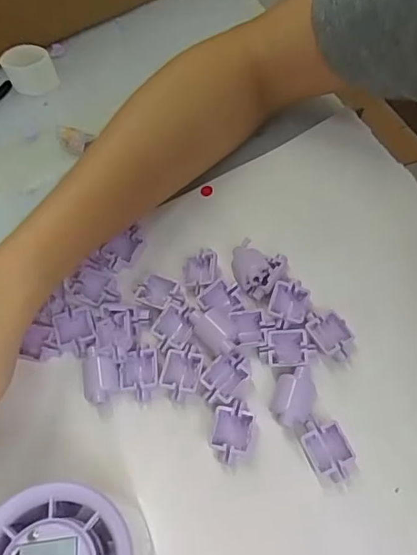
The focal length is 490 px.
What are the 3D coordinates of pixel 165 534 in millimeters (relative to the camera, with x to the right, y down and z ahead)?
(-19, 117, 231)

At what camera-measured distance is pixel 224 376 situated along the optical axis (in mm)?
255

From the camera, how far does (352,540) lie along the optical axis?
0.225 metres

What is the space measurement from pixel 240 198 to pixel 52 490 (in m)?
0.191

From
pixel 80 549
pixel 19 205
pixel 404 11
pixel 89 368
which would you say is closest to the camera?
pixel 80 549

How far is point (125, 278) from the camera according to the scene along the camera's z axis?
0.294 meters

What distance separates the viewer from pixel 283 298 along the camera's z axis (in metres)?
0.269

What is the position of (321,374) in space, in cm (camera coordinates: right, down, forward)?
(6.0, 5.1, 25.6)

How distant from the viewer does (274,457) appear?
0.792 ft

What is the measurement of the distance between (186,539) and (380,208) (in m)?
0.203

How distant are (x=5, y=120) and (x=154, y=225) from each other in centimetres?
15.3

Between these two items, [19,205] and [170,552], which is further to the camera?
[19,205]

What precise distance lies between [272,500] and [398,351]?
0.099m

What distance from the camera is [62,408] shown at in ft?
0.873

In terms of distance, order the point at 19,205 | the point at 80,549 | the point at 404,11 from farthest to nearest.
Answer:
the point at 19,205 → the point at 404,11 → the point at 80,549

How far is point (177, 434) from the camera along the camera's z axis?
25.0 cm

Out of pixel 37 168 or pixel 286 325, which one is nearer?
pixel 286 325

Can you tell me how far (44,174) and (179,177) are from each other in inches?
4.02

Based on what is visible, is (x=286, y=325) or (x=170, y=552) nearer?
(x=170, y=552)

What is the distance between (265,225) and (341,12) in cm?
12.2

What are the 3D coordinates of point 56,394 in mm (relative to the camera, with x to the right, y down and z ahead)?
(-79, 62, 272)

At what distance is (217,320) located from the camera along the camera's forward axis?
25.7cm

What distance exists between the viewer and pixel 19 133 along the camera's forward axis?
36.1cm
